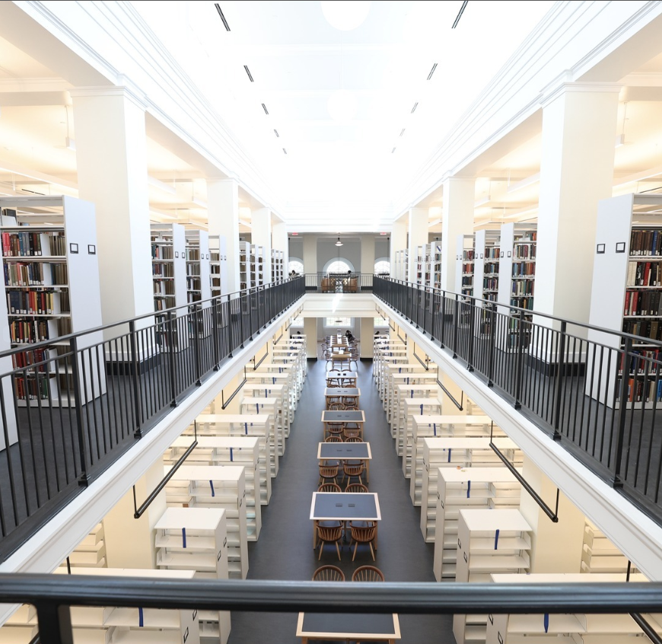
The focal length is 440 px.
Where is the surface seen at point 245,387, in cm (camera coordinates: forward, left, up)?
(1011, 195, -148)

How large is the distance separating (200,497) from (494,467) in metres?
4.49

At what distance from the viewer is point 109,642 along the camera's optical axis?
4.16 meters

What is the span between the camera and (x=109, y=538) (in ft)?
16.6

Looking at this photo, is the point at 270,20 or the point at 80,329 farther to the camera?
the point at 270,20

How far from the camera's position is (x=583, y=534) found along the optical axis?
5.12 metres

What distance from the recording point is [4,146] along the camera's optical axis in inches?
335

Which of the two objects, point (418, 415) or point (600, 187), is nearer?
point (600, 187)

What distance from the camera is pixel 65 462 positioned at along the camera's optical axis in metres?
2.69

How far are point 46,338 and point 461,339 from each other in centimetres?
527

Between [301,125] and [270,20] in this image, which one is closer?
[270,20]

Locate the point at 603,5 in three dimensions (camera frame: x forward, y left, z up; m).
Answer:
(4.21, -2.59, 3.00)

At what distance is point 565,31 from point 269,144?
29.2ft

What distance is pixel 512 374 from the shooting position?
5062 mm

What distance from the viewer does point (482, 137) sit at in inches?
302

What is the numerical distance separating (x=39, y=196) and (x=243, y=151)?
685 centimetres

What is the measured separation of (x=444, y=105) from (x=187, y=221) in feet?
38.4

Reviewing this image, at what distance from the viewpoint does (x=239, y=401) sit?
9734mm

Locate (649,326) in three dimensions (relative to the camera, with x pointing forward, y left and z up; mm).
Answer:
(4512, -3233, -50)

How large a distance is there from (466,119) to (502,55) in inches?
66.3

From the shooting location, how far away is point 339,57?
7426mm

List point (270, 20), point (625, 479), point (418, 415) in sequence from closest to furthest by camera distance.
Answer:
point (625, 479)
point (270, 20)
point (418, 415)

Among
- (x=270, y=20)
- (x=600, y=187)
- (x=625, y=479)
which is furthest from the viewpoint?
(x=270, y=20)
